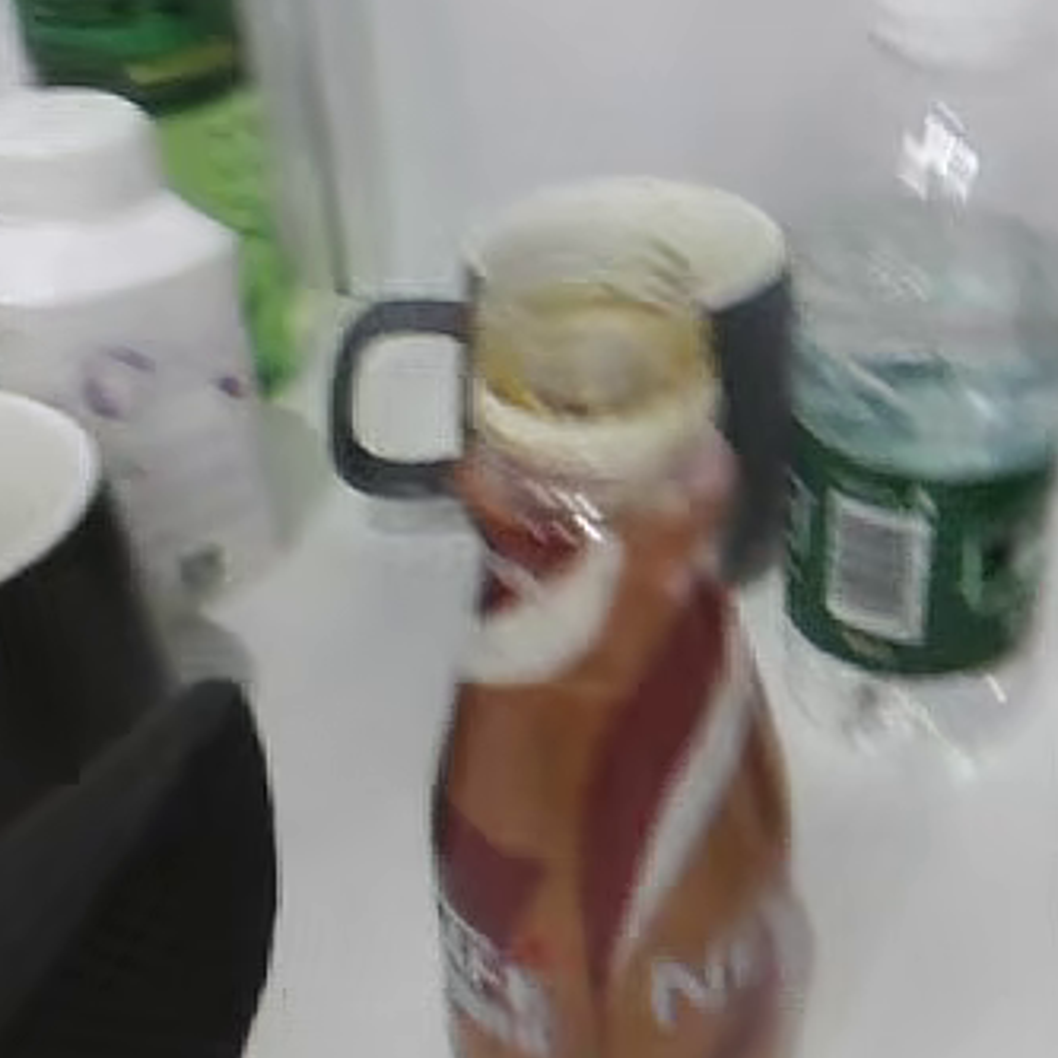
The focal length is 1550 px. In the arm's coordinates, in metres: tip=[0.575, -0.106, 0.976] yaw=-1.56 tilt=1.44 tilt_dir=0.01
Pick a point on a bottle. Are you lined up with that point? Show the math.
Bottle: at (938, 309)
Spot straight below the gripper: below the picture
Offset right in the picture ≈ 0.053 m
Offset up in the picture ≈ 0.176 m
Picture right, in the arm's axes = (cos(yaw), sin(yaw)) = (cos(-1.56), sin(-1.56)) = (0.011, -1.000)
Picture up, in the arm's axes = (-sin(yaw), cos(yaw)) = (1.000, 0.011)
Move = offset right * picture right + offset up * picture up = 0.053 * (0.011, -1.000) + 0.176 * (1.000, 0.011) = (0.177, -0.051) m
Goal = tip + move = (0.575, -0.106) + (0.177, -0.051) = (0.752, -0.157) m
Distance to move = sqrt(0.177^2 + (-0.051)^2) = 0.184 m
Lined up (within 0.02 m)? 0.184 >= 0.02, so no
